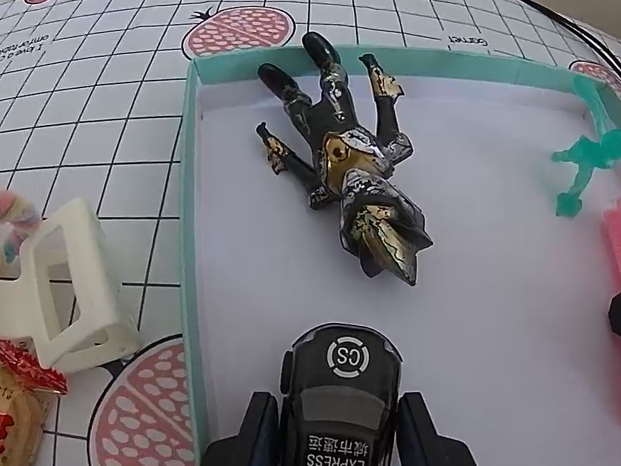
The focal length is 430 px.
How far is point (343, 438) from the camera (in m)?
0.102
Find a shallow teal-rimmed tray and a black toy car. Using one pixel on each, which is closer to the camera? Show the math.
Shallow teal-rimmed tray: pixel (402, 61), depth ≈ 17.9 cm
Black toy car: pixel (340, 375), depth ≈ 11.1 cm
Depths: 11.1 < 17.9
Closer: black toy car
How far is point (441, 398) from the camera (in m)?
0.143
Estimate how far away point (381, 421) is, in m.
0.106
